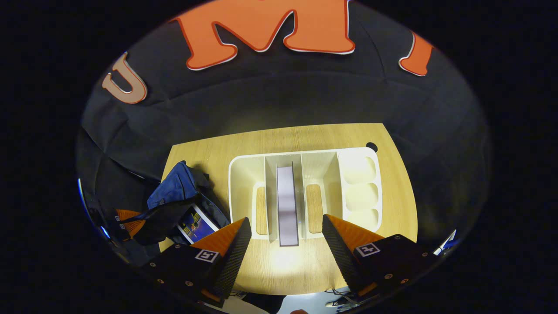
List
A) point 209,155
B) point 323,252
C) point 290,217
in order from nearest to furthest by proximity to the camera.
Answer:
point 290,217 → point 323,252 → point 209,155

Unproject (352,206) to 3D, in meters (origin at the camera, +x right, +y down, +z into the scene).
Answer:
(0.159, 0.112, 0.262)

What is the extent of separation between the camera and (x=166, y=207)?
22.4cm

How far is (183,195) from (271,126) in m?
0.433

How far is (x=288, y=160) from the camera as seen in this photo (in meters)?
0.325

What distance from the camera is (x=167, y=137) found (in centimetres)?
50.1

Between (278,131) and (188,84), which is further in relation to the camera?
(278,131)

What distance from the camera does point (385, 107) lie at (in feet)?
1.282

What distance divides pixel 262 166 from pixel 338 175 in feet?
0.626

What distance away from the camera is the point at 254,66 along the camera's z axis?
0.249 metres

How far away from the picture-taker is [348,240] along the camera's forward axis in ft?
0.267

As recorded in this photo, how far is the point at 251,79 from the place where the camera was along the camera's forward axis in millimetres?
291

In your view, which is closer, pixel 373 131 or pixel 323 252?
pixel 323 252

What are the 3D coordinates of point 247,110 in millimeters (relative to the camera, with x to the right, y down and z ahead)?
(-101, -186, 419)

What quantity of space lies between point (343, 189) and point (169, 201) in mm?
535

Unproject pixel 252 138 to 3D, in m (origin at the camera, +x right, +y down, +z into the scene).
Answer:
(-0.114, -0.108, 0.579)

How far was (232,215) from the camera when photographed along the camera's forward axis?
0.294 meters

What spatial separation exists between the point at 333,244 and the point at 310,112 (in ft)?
1.478

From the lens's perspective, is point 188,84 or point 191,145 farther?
point 191,145

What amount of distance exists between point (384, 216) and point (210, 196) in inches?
24.26

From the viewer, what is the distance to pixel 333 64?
0.239 m

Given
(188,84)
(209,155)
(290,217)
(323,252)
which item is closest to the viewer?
(290,217)

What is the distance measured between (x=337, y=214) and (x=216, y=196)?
0.412 meters
